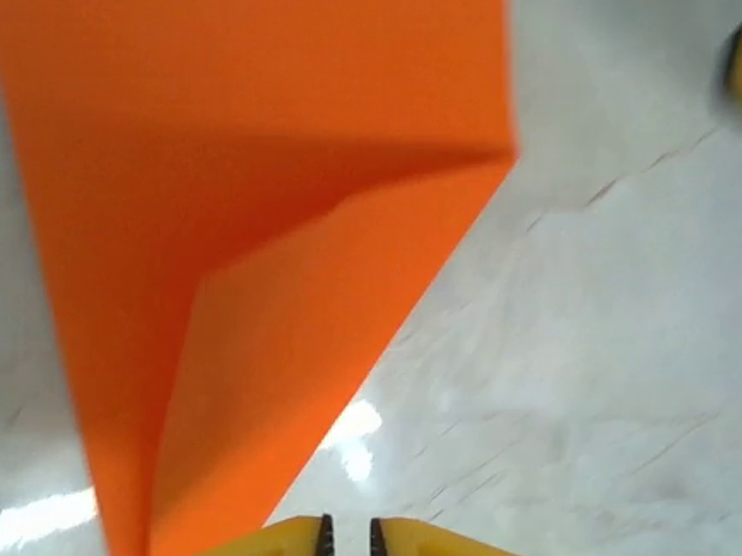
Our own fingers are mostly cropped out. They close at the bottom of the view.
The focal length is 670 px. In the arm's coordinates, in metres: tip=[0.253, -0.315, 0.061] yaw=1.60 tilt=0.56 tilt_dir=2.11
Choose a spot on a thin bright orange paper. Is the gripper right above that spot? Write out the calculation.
Thin bright orange paper: at (255, 77)
Going straight down, the gripper lands at: (239, 441)
Gap right in the image ~ 0.005 m
Gap up in the image ~ 0.069 m
Image right, in the arm's axes = (cos(yaw), sin(yaw)) = (cos(1.60), sin(1.60)) = (-0.029, 1.000)
Image up, in the arm's axes = (-sin(yaw), cos(yaw)) = (-1.000, -0.029)
Move = gap right * image right + gap up * image up = 0.005 * (-0.029, 1.000) + 0.069 * (-1.000, -0.029) = (-0.069, 0.003) m
Goal = tip + move = (0.253, -0.315) + (-0.069, 0.003) = (0.184, -0.312) m
Distance to move = sqrt((-0.069)**2 + 0.003**2) = 0.069 m
Lined up (within 0.02 m)? 0.069 >= 0.02, so no
